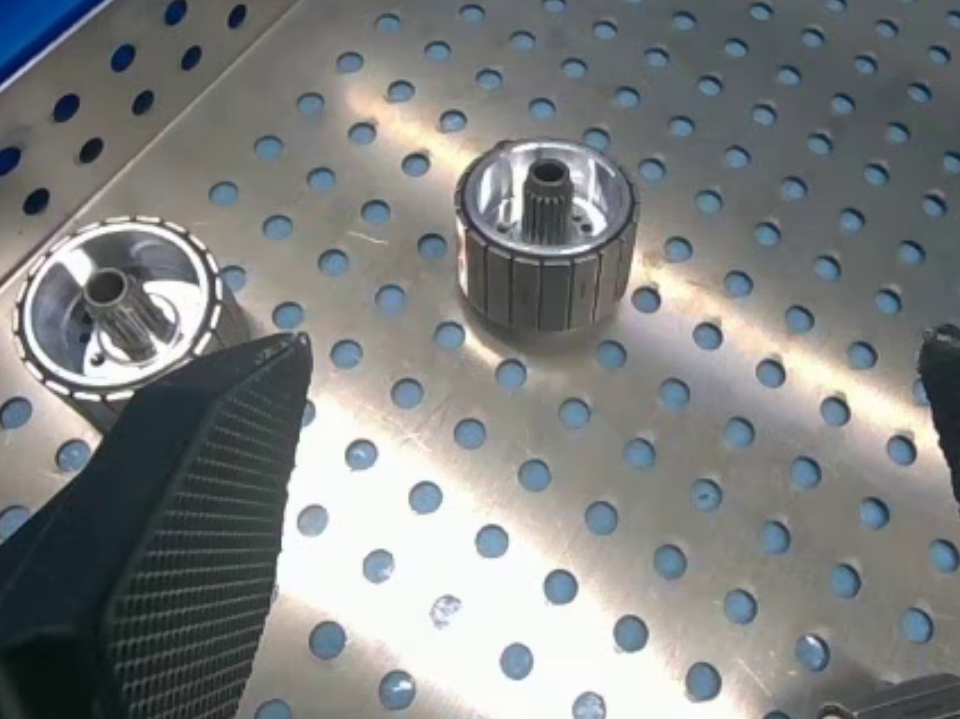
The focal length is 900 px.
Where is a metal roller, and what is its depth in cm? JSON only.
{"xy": [543, 202], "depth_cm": 19.0}
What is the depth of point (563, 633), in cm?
17.7
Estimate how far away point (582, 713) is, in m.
0.171
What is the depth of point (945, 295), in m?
0.224
